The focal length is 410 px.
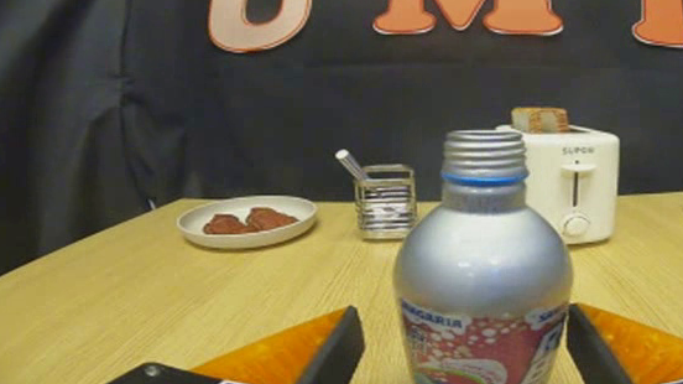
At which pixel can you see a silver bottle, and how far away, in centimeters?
[480, 294], 11.3 centimeters

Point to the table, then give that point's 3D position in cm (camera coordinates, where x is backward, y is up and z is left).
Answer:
[146,294], at (-34.9, -11.1, 19.5)

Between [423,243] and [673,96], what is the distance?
68.7 cm

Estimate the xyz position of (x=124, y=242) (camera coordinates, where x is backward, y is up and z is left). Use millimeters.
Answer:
(-521, -83, 319)

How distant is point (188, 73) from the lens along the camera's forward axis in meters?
0.798

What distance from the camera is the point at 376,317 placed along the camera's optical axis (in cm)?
29.2

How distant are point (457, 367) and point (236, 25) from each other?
0.788 metres

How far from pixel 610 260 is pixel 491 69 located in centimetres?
42.0

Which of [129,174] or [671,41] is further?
[129,174]

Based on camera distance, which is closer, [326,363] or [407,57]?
[326,363]

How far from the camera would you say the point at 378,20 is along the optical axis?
639 mm

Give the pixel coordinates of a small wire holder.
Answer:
(385,200)

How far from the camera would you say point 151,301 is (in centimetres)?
33.4

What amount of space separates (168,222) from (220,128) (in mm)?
272

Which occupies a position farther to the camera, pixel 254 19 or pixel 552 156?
pixel 254 19

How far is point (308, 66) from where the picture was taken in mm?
699

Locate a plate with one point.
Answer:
[248, 221]

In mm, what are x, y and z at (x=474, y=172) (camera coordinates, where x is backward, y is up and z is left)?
(-120, 7, -41)

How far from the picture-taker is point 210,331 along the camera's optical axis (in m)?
0.284

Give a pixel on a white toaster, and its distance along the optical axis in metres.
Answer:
(572, 178), 0.340 metres

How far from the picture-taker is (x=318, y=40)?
681mm

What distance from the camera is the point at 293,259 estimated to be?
427 millimetres
